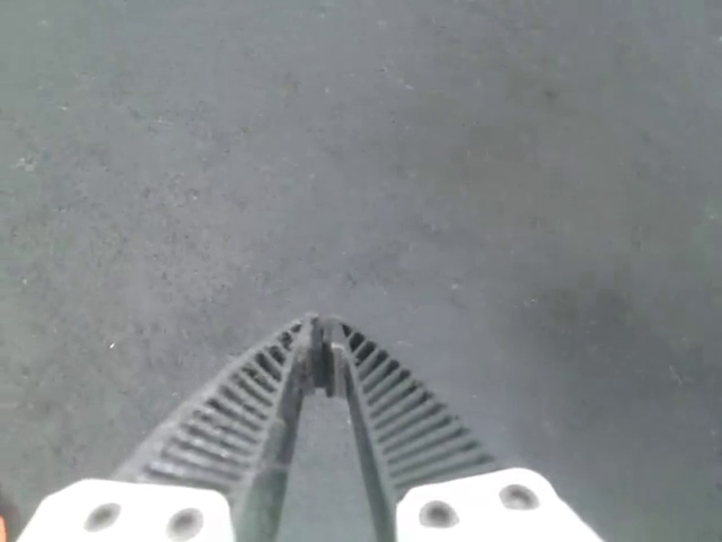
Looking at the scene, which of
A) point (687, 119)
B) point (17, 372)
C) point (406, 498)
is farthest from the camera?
point (17, 372)

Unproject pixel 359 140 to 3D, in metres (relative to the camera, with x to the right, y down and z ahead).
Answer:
(0.002, -0.046, 0.194)

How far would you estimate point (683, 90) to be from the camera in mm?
176

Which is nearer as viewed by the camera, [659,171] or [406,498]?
[406,498]

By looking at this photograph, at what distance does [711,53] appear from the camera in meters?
0.175

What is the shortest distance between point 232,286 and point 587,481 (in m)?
0.146

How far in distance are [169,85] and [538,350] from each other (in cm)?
17.5

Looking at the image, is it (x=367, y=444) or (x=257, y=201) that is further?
(x=257, y=201)

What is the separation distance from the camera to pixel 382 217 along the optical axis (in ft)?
0.629

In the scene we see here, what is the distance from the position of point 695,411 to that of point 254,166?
0.591ft

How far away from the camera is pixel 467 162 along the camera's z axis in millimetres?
187

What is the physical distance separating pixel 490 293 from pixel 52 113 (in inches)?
7.64

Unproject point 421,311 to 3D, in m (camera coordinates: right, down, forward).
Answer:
(0.025, 0.018, 0.188)

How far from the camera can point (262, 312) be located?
7.80 inches

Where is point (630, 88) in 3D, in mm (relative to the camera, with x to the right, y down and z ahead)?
(96, -61, 179)

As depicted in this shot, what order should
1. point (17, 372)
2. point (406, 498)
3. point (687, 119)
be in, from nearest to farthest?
point (406, 498) → point (687, 119) → point (17, 372)

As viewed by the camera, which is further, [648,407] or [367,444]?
[648,407]

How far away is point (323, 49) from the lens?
0.197 m

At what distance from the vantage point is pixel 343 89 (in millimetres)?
196

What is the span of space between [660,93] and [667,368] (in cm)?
9.5

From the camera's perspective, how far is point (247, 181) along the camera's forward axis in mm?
201

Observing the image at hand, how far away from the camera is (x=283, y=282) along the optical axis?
0.197 m

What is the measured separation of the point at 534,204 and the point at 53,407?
0.206 meters
